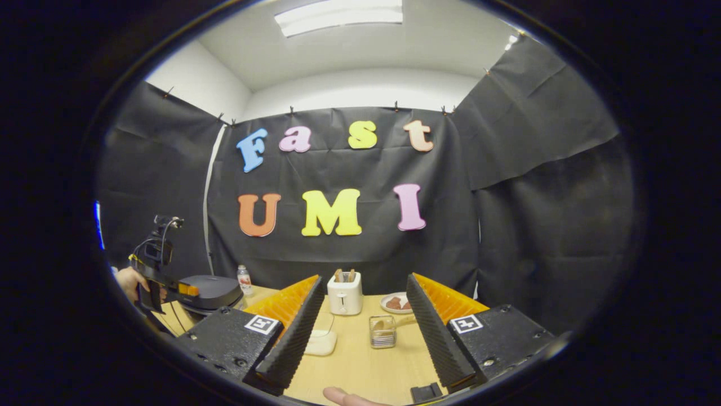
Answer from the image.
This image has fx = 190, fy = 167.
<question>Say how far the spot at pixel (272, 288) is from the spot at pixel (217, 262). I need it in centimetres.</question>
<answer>Looks like 42.0 centimetres.</answer>
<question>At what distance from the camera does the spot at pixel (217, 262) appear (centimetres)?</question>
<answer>Close to 80.5 centimetres.</answer>
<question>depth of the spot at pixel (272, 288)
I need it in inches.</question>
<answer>Estimated at 35.3 inches.</answer>
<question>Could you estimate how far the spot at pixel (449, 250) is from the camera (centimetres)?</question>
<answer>Close to 95.7 centimetres.</answer>
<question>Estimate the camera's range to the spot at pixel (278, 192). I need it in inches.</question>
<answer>41.0 inches or so.</answer>
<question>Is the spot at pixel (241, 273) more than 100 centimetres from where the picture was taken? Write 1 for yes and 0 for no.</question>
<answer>0</answer>
